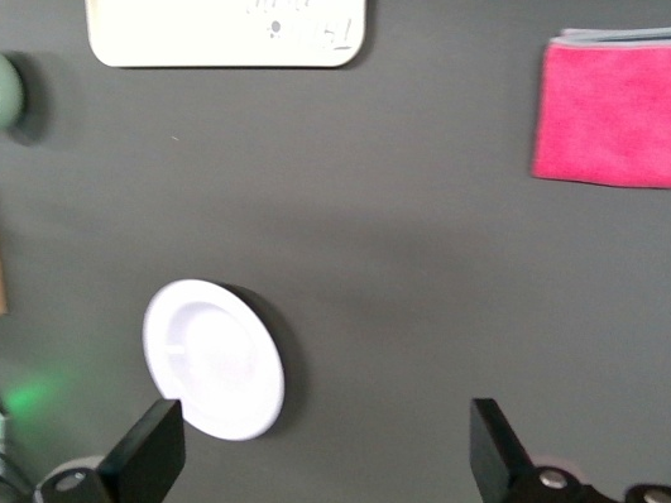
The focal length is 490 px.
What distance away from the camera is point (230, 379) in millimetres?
659

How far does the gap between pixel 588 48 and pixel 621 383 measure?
0.30 meters

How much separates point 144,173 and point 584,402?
0.58 m

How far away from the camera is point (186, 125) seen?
1.979 feet

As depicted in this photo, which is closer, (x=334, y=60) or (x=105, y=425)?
(x=334, y=60)

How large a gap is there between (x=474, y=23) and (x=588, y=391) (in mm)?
362

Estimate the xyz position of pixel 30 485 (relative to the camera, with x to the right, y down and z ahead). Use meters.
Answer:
(-0.596, 0.459, 0.977)

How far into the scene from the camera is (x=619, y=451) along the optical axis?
463mm

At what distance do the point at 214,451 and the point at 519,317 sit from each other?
1.604ft

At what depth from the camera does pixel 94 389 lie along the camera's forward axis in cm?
81.5

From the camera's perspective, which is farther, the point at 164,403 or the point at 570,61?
the point at 570,61

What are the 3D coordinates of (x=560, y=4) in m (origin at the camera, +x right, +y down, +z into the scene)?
(0.189, -0.208, 0.398)

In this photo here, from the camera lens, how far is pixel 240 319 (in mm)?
598

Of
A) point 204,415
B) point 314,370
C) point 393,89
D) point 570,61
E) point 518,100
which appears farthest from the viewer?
point 204,415

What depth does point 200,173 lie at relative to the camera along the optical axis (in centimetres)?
61.1

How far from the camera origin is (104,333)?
0.77m

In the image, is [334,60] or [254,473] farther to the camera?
[254,473]

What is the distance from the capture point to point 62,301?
79.7 cm

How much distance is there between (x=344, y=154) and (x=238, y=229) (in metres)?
0.17

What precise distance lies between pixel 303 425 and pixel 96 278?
386 mm

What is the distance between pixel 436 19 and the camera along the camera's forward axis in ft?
1.46

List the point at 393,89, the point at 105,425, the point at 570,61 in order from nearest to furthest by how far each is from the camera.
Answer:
the point at 570,61 → the point at 393,89 → the point at 105,425

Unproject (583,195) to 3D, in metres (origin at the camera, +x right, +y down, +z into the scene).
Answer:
(0.220, -0.050, 0.425)
